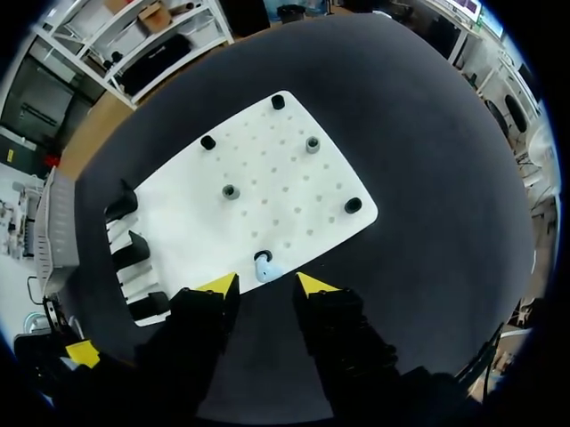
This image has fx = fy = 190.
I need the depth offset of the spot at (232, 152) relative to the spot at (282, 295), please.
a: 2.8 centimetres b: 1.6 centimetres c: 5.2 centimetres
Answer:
a: 2.8 centimetres
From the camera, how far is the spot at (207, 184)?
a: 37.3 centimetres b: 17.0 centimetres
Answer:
b: 17.0 centimetres
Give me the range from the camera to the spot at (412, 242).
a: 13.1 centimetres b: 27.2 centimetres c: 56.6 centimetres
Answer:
a: 13.1 centimetres
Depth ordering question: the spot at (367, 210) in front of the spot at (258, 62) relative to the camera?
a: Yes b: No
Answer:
a: Yes
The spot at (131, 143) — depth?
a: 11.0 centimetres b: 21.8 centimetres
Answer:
b: 21.8 centimetres
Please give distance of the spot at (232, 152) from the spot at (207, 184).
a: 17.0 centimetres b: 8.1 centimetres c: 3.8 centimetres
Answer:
c: 3.8 centimetres
